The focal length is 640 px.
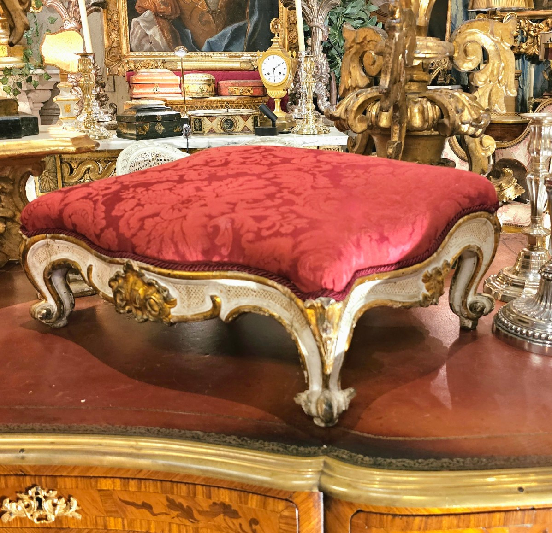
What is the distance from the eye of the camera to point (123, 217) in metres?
1.07

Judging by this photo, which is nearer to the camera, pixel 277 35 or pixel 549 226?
pixel 549 226

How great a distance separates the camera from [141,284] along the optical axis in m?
1.04

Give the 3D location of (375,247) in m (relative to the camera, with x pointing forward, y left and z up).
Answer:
(0.94, -0.15, 0.03)

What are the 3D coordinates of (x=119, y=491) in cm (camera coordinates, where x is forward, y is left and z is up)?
(99, 24, -35)

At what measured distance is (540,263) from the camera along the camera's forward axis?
147cm

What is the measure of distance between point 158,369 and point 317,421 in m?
0.39

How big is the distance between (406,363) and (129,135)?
5.23 feet

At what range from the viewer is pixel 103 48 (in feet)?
12.8

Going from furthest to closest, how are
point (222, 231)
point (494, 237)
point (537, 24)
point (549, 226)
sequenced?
point (537, 24)
point (549, 226)
point (494, 237)
point (222, 231)

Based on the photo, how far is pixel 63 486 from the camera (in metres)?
1.00

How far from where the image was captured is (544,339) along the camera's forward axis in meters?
1.25

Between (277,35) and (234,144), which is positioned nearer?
(234,144)

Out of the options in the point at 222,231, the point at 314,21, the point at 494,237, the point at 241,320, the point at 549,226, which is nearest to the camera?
the point at 222,231

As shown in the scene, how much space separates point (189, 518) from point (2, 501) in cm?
31

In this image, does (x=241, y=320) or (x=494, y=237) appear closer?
(x=494, y=237)

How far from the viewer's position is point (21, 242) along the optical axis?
1245 mm

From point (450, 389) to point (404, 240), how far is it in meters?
0.30

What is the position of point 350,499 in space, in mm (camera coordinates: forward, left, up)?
(876, -103, -322)

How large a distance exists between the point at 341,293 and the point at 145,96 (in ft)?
9.60

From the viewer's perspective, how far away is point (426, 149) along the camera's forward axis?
166 centimetres

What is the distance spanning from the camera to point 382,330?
142 cm

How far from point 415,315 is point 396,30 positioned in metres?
0.65
